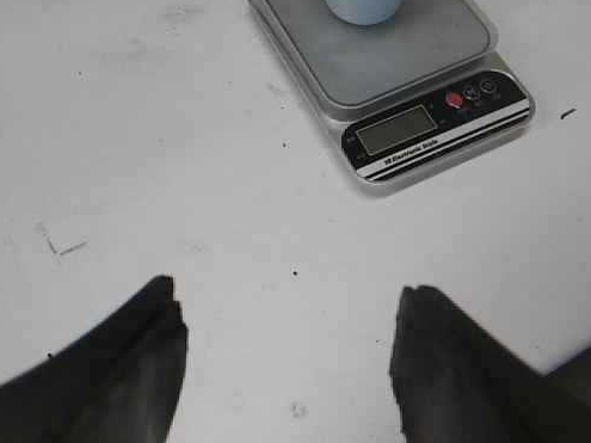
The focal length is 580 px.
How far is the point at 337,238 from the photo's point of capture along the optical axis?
1.269 feet

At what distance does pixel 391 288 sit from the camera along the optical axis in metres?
0.374

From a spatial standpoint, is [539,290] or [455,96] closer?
[539,290]

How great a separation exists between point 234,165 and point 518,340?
0.215 metres

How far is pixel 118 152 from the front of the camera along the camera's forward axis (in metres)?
0.408

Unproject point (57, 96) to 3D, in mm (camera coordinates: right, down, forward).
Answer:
(-173, -91, 426)

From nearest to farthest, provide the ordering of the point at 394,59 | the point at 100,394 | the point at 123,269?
1. the point at 100,394
2. the point at 123,269
3. the point at 394,59

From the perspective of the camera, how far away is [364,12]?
39.7cm

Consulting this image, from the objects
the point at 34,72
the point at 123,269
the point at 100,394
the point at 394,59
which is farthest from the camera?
the point at 34,72

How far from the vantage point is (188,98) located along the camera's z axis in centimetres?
42.9

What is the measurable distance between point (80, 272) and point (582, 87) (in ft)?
1.263

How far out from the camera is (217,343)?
356mm

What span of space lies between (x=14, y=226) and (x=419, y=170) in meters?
0.267

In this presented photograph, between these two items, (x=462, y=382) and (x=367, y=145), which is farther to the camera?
(x=367, y=145)

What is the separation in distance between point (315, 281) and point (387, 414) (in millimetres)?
88

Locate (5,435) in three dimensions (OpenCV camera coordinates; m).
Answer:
(-0.032, 0.024, 0.067)

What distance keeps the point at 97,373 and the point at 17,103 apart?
39.6 cm

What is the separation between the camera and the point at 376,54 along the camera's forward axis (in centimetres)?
40.4

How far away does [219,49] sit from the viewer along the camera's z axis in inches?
17.66

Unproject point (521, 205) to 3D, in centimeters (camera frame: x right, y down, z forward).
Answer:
(15.4, -1.1, 40.1)

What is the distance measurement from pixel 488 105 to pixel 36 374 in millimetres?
383

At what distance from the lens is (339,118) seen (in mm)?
397

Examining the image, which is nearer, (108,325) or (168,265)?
(108,325)
